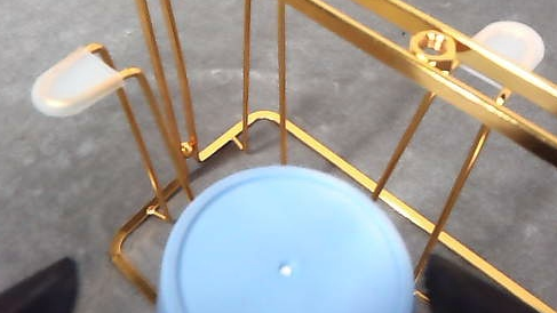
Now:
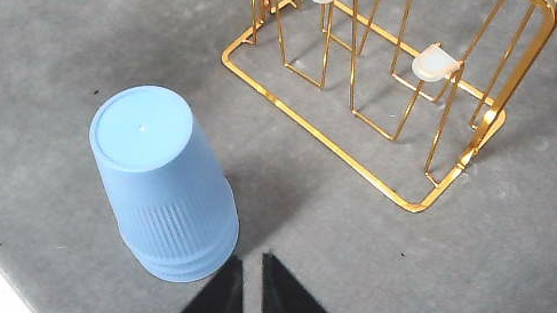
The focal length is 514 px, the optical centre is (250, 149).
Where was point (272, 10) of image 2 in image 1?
[202, 157]
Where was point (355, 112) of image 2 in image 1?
out of view
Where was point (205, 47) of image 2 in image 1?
[84, 225]
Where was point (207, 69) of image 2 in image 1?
[82, 271]
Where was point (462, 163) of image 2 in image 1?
out of view
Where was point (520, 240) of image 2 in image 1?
out of view
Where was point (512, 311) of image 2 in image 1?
out of view
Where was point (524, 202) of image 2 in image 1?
out of view
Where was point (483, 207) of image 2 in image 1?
out of view
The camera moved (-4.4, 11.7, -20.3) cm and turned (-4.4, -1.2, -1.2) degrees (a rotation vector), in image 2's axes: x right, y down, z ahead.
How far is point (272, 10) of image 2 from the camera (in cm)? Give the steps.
Same point in image 1: (202, 157)
Lens distortion: small
Corrected for the turn = (202, 157) rotated by (4.4, 1.2, 1.2) degrees = (213, 117)
Disparity in y = 117 - 10 = 107 px
Pixels from centre = 117 - 149 = -32 px
Depth = (focal length * move down - pixels from centre * move ahead) / disparity = (514 * 11.7 - (-32) * (-20.3)) / 107 = (6013.8 - 649.6) / 107 = 5364.2 / 107 = 50.1 cm
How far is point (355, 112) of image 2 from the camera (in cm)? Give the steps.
Same point in image 1: out of view, so can't triangulate
Depth by eye ≈ 44.3 cm
